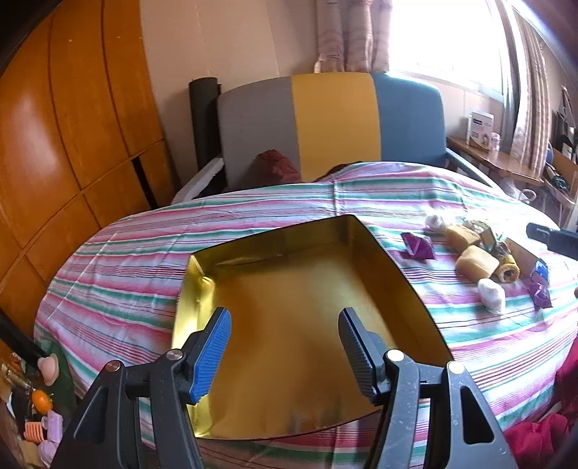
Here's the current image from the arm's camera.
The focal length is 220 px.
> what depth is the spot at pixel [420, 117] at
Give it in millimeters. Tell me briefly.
The depth is 757 mm.
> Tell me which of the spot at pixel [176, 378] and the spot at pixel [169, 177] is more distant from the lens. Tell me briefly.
The spot at pixel [169, 177] lies farther out.
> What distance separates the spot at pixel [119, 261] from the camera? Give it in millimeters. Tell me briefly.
Maybe 456 mm.
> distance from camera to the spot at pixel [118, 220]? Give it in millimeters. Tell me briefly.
655 mm or so.
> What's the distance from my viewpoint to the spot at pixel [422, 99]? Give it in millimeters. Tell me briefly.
That's 713 mm.
